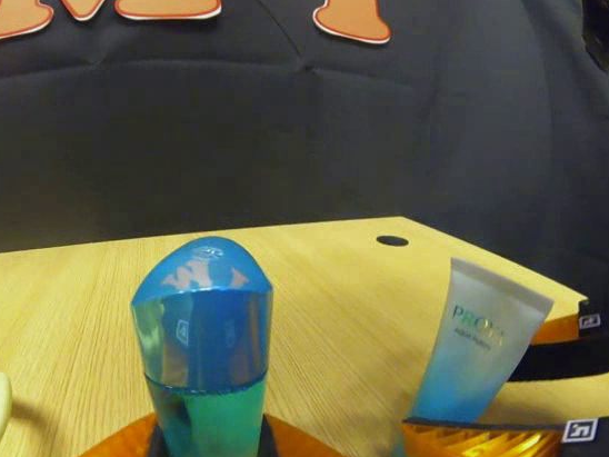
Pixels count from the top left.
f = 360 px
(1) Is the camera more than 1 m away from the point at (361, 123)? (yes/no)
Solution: No.
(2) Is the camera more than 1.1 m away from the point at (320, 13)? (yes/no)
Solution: No.
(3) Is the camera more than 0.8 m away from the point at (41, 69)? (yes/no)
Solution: No.
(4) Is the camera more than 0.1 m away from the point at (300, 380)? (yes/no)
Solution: Yes.
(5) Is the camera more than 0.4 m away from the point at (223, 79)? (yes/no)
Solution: Yes.
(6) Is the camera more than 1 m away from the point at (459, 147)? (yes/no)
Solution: No.
